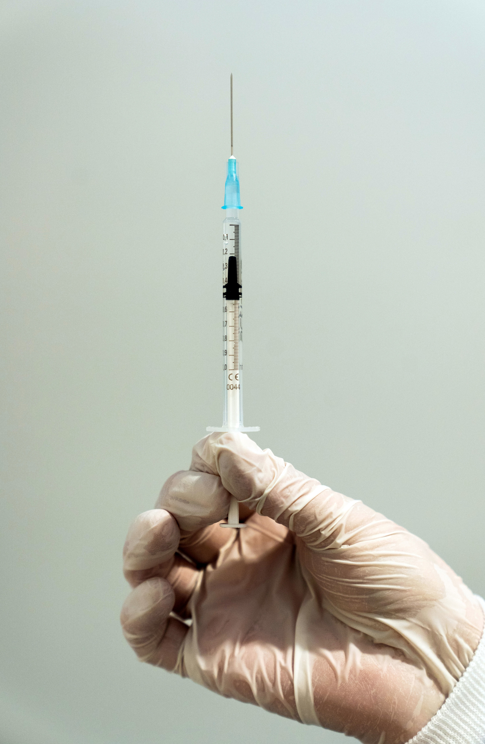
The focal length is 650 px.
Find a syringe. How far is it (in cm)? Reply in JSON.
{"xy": [233, 318], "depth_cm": 23.4}
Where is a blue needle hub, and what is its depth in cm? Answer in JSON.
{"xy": [232, 186], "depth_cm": 22.1}
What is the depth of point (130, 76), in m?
0.300
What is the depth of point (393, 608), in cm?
22.1
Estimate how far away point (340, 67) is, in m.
0.305
